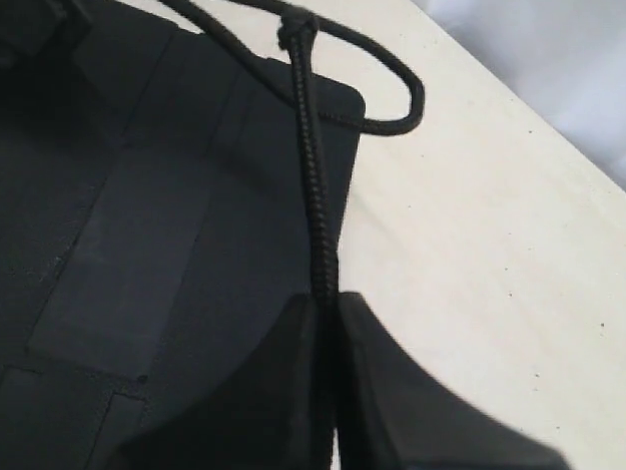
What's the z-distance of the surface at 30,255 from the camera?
It's roughly 0.198 m from the lens.
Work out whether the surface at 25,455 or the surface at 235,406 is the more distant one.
It's the surface at 25,455.
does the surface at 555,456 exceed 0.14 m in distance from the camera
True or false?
False.
